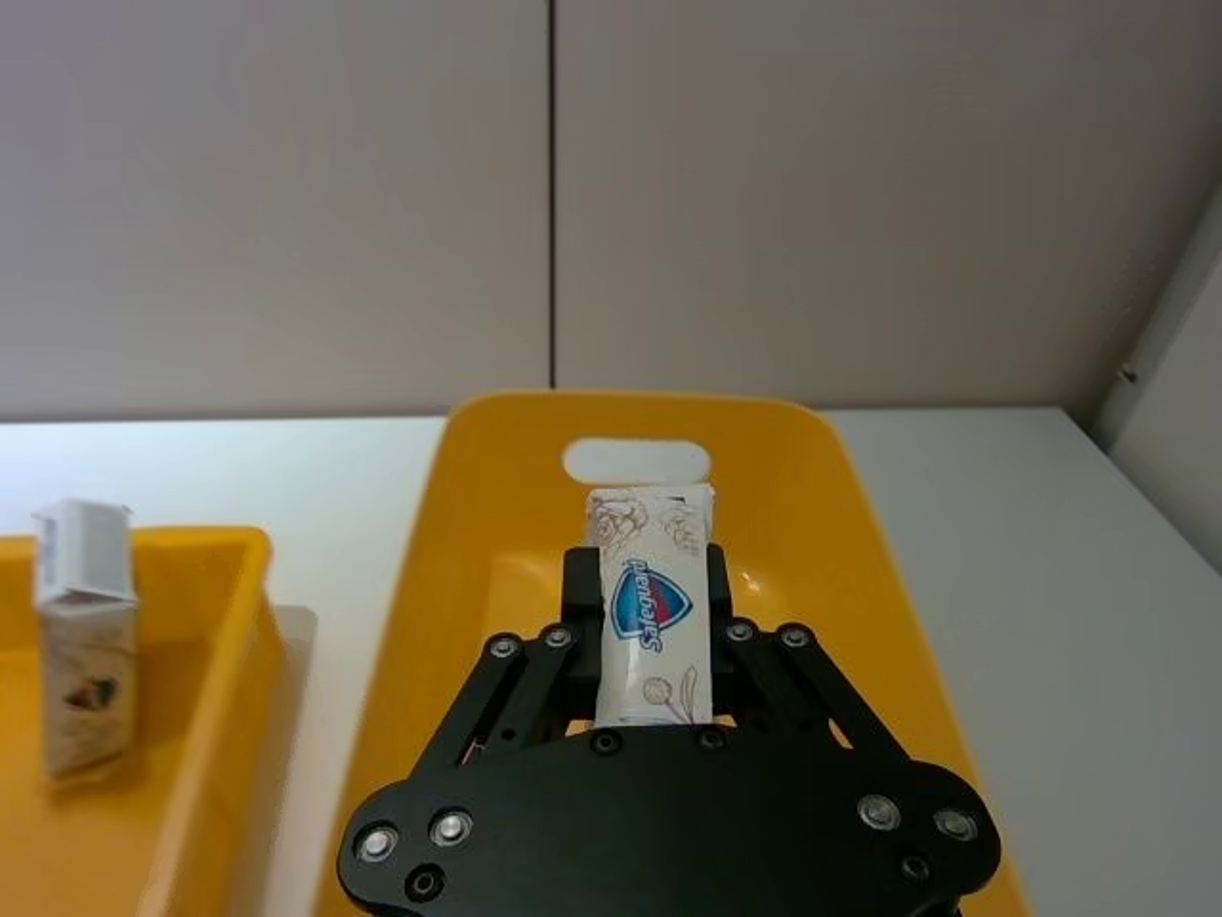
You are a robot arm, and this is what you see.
Q1. Let me know the length of the small white carton located at (83,574). Answer in a sentence.
A1. The maximum extent of the small white carton located at (83,574) is roughly 11.9 centimeters.

